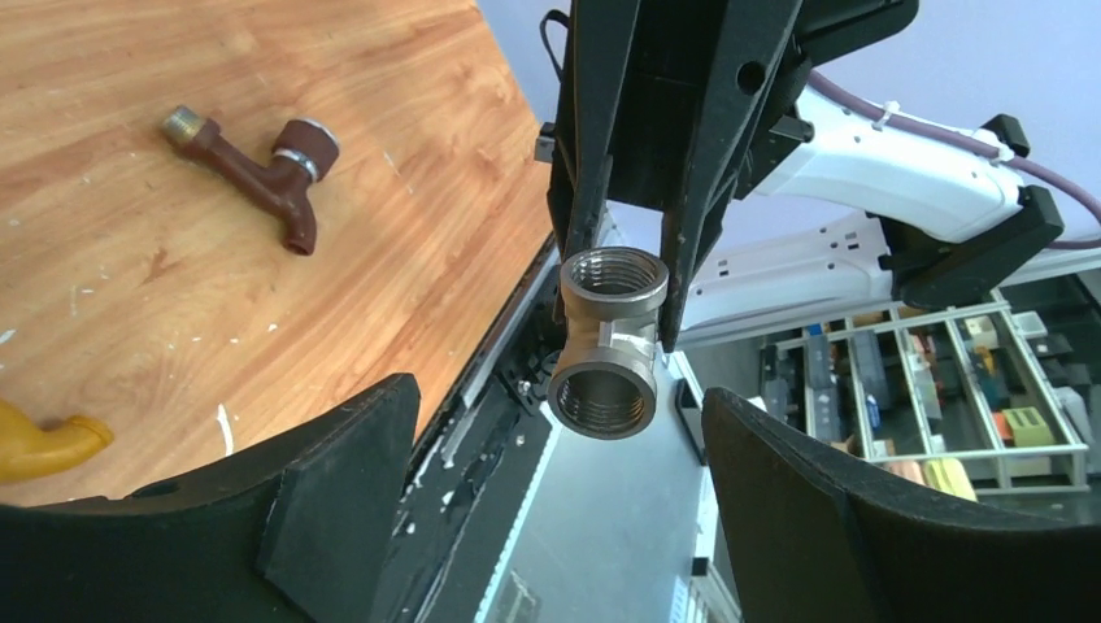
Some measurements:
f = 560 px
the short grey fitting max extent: 1.9 inches
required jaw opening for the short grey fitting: 0.9 inches
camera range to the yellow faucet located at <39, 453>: 9.1 inches
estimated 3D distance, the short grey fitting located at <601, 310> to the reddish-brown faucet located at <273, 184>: 12.0 inches
